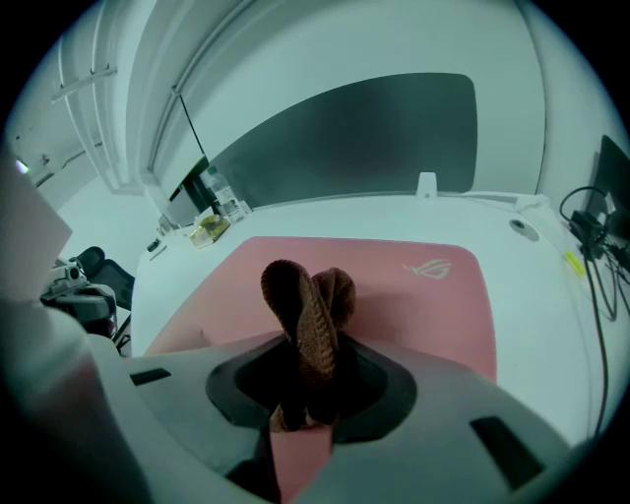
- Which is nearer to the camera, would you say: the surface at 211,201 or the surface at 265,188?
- the surface at 265,188
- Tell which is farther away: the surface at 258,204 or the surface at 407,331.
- the surface at 258,204
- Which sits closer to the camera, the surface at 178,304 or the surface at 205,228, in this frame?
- the surface at 178,304
